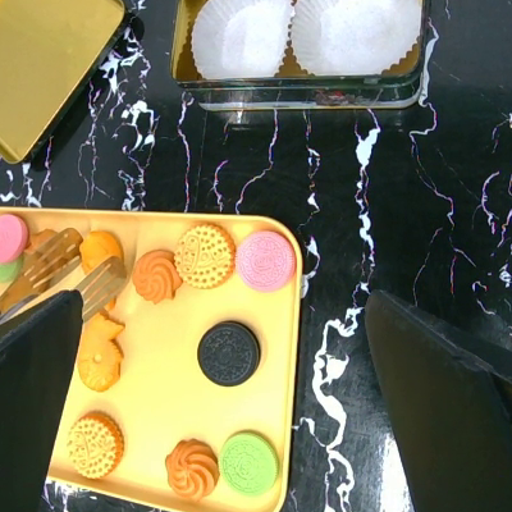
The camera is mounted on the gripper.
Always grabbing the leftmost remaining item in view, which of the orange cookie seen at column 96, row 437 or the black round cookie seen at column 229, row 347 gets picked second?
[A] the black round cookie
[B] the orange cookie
A
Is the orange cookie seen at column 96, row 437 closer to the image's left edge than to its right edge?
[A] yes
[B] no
A
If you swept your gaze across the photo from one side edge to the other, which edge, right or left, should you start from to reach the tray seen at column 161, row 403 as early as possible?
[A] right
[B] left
B
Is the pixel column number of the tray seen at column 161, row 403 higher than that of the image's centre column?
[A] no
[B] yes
A
